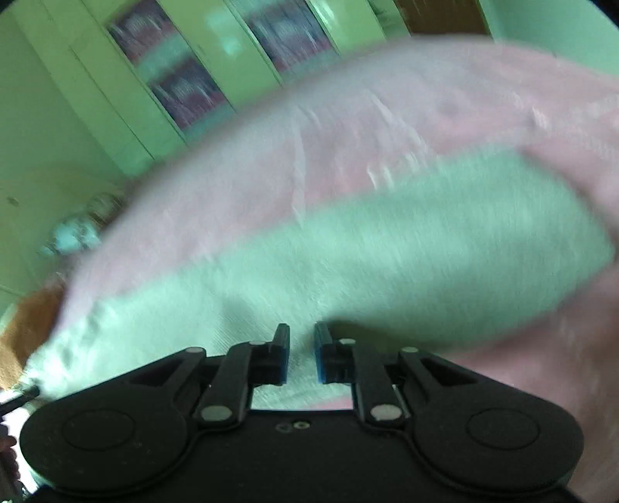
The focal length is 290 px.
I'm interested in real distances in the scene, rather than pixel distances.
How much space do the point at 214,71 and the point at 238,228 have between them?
71.27 inches

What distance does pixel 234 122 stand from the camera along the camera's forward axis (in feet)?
2.924

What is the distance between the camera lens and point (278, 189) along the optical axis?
1.075ft

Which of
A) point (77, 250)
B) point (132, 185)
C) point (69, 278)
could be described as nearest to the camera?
point (69, 278)

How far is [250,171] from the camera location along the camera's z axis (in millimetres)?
426

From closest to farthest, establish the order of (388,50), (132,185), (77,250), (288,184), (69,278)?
(288,184) < (388,50) < (69,278) < (77,250) < (132,185)

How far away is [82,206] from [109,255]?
0.739 m

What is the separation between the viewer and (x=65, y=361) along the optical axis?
34.6 centimetres

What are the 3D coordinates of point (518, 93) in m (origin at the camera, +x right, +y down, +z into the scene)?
(0.239, -0.190, 0.214)

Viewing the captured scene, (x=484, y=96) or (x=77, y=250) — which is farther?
(x=77, y=250)

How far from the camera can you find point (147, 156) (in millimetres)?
1866

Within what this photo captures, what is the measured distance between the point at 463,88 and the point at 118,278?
2.041ft

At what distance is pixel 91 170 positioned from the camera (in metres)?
1.563

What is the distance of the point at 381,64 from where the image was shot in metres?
0.533

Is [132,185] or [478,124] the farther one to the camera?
[132,185]

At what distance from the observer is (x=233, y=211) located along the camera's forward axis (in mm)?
353

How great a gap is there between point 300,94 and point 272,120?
0.472 ft

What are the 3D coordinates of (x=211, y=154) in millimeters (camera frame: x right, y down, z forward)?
(-238, -277, 675)

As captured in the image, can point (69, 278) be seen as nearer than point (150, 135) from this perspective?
Yes

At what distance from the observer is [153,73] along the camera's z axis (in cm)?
145.9

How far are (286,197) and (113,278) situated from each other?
1.340 ft

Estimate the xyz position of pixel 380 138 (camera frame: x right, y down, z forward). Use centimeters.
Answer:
(8.2, -13.6, 28.7)

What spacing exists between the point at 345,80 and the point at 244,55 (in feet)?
4.588
